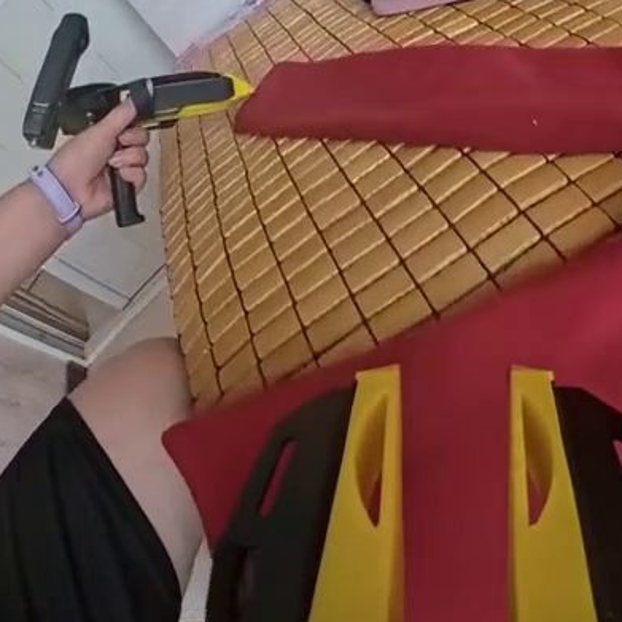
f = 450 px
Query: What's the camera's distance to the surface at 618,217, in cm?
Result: Around 22cm.
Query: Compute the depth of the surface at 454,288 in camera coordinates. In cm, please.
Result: Around 26cm.
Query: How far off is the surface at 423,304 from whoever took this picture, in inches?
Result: Around 10in.
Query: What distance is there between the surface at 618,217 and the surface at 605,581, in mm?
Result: Around 239mm.
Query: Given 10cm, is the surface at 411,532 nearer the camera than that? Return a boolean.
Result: False
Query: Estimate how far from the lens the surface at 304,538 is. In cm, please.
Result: Around 7cm.
